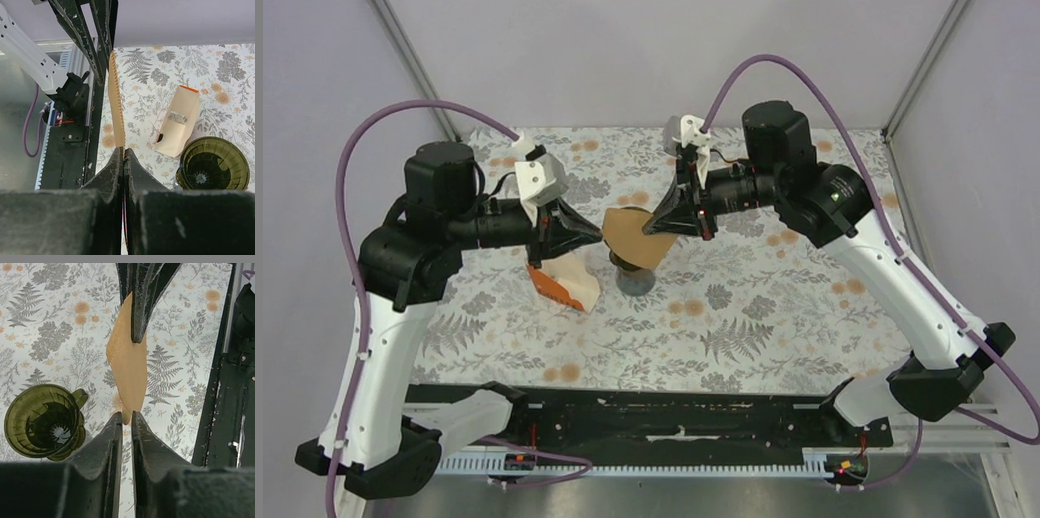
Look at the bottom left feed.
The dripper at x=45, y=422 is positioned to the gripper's left.
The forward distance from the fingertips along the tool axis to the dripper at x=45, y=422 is 5.6 inches.
